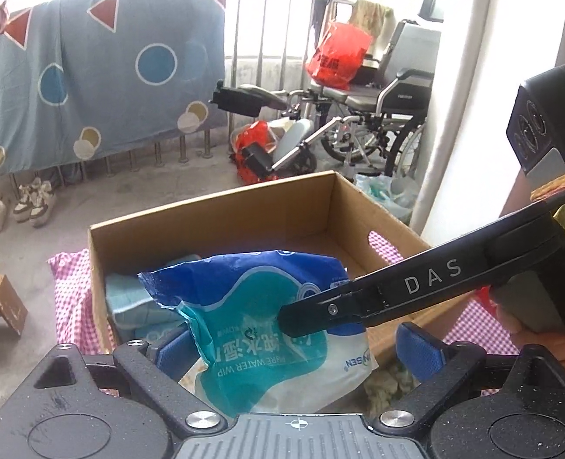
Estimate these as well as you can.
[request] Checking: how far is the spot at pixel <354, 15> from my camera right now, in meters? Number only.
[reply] 1.600
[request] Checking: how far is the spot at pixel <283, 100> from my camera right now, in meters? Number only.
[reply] 1.255
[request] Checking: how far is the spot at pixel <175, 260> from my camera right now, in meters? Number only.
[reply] 0.406
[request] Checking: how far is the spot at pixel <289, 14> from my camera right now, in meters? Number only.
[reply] 1.487
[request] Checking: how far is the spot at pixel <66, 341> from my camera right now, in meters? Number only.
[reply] 0.302
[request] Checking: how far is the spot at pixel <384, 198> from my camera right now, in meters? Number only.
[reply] 1.308
